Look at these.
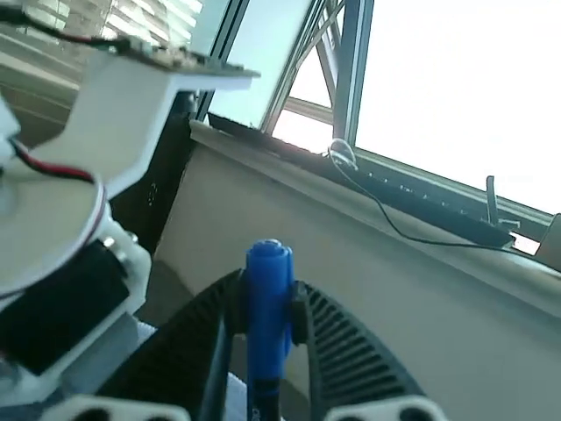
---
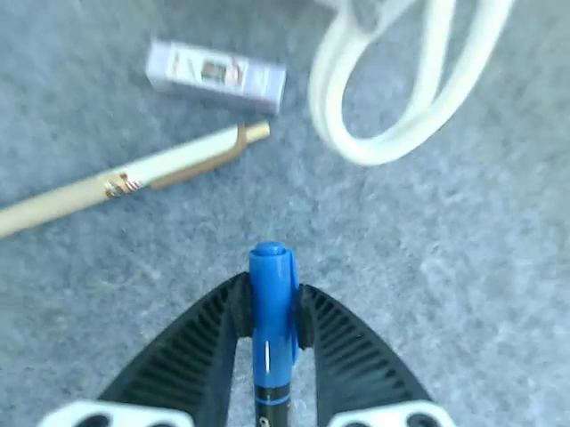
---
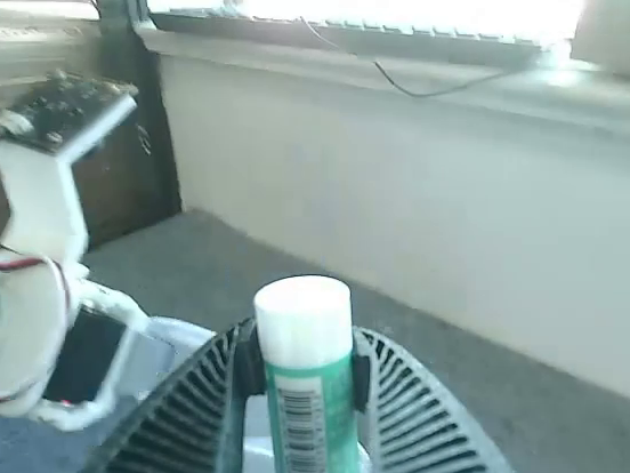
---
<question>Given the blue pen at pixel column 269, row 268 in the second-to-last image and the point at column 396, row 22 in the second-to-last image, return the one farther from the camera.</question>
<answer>the point at column 396, row 22 in the second-to-last image</answer>
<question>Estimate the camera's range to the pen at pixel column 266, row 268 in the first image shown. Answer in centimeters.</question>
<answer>about 12.3 cm</answer>
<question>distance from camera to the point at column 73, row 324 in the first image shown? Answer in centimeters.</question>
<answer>about 10.5 cm</answer>
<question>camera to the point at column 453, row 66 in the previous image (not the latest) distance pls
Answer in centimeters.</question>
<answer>about 20.6 cm</answer>
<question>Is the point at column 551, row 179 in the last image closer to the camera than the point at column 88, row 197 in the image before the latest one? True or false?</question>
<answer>false</answer>
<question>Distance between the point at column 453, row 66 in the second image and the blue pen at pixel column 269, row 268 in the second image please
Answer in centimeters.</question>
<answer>about 15.2 cm</answer>
